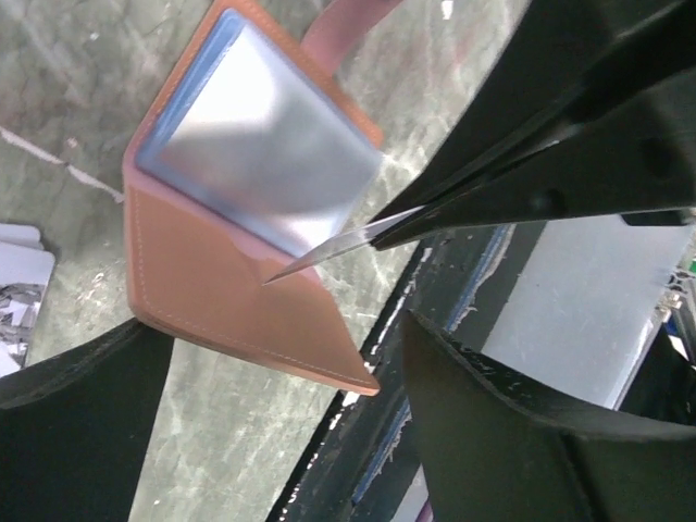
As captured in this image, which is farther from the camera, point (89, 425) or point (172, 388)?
point (172, 388)

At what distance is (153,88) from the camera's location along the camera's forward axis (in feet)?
0.555

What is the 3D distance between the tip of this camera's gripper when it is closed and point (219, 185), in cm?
7.0

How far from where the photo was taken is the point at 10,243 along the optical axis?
14.9cm

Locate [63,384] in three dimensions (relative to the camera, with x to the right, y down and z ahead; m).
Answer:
(-0.051, 0.022, 0.079)

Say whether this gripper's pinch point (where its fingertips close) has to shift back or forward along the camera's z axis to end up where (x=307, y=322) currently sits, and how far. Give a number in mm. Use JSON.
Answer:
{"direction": "forward", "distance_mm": 30}

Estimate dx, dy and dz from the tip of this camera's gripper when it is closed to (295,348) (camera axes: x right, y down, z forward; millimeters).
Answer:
(2, 11, 7)

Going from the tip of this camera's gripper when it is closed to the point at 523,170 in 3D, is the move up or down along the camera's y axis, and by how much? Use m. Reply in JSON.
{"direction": "up", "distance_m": 0.041}

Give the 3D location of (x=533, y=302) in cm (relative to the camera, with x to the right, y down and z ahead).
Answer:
(15.7, 3.6, 41.6)

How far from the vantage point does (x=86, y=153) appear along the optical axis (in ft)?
0.523

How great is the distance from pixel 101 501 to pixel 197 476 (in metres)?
0.156

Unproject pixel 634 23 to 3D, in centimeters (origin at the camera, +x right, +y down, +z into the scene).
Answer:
(4.6, -3.8, 8.0)

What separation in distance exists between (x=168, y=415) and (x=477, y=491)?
0.170 m

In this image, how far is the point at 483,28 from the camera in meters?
0.281

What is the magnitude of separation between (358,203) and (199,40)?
11.5 cm

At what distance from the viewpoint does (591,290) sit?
0.500 m

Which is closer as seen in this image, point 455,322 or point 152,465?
point 152,465

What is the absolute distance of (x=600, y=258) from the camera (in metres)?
0.491

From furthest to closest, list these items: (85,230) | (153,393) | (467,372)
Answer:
(85,230) > (153,393) > (467,372)

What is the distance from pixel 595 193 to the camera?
0.104 metres

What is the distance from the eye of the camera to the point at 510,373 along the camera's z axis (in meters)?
0.097

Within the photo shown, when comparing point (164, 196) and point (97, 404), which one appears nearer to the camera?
point (97, 404)

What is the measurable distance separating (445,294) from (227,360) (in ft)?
0.538

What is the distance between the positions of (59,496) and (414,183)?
125mm

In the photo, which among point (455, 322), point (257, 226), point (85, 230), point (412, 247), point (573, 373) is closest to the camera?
point (85, 230)

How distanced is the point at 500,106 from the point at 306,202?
11.6cm

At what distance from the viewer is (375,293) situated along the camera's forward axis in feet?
0.935
